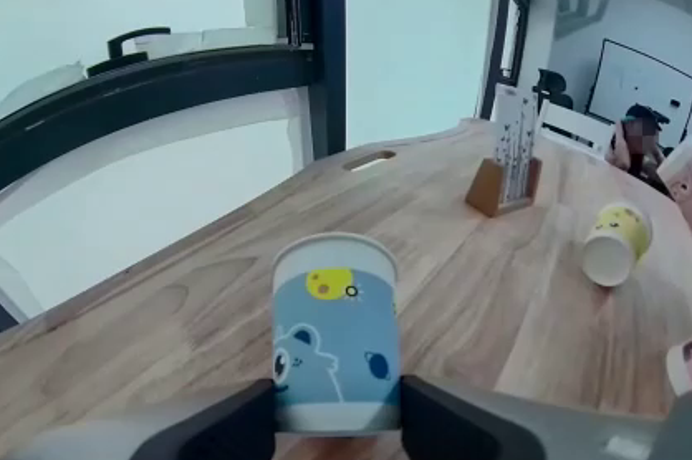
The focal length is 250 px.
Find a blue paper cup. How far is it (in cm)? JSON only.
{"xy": [336, 363], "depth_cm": 8.6}
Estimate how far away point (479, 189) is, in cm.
26.2
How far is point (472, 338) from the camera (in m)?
0.15
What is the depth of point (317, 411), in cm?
7.7
